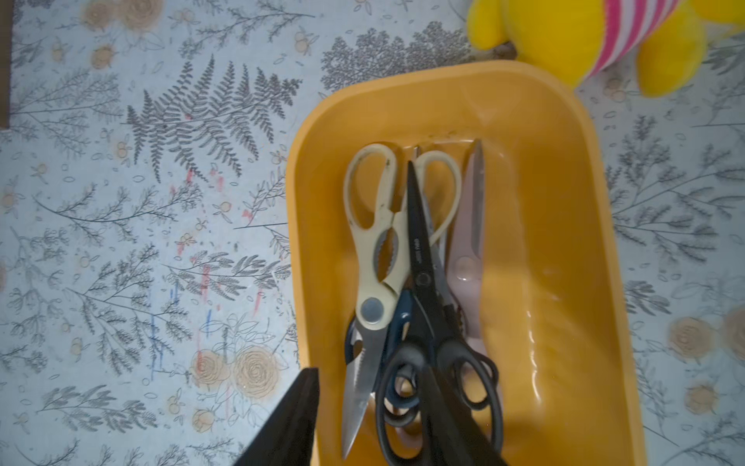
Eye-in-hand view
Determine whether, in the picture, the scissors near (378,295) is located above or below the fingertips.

Above.

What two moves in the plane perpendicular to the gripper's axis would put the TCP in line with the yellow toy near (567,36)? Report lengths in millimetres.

104 right, then 113 up

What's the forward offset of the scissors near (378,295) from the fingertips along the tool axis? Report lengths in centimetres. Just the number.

7.3

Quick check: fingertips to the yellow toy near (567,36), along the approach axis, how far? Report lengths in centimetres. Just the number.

10.5

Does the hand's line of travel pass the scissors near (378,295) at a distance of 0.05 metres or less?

Yes.

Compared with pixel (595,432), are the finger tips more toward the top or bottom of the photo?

Top.

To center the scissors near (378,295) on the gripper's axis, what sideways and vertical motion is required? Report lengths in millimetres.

5 right, then 22 down

